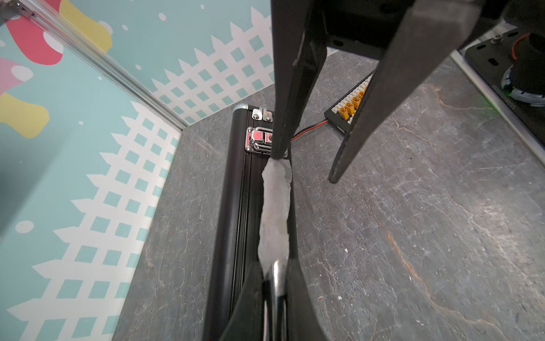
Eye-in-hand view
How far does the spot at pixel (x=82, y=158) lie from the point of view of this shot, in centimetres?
45.1
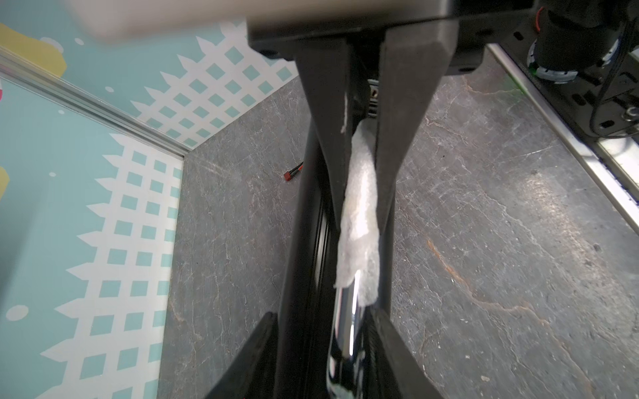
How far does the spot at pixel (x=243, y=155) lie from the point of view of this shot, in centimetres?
50.4
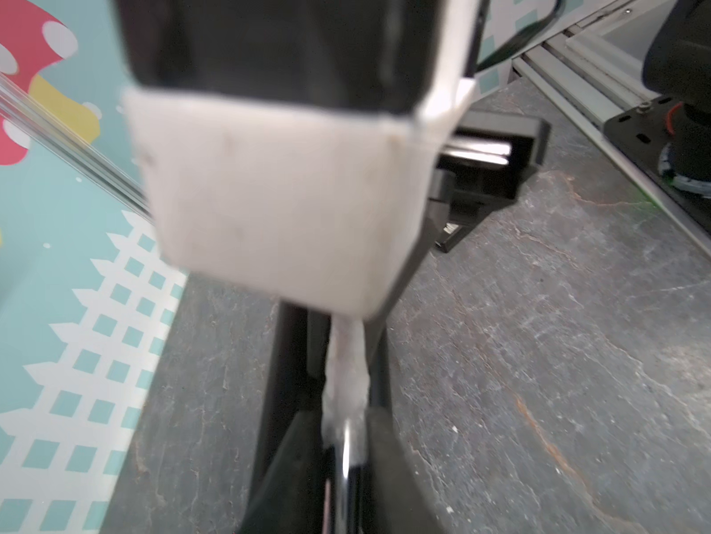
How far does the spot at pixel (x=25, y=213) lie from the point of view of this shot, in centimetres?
44.6
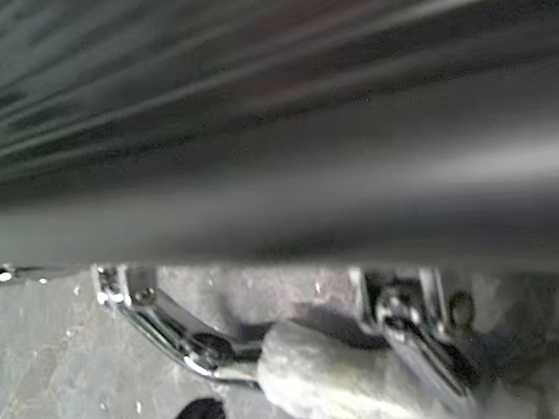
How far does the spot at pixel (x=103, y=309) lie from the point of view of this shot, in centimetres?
24.5
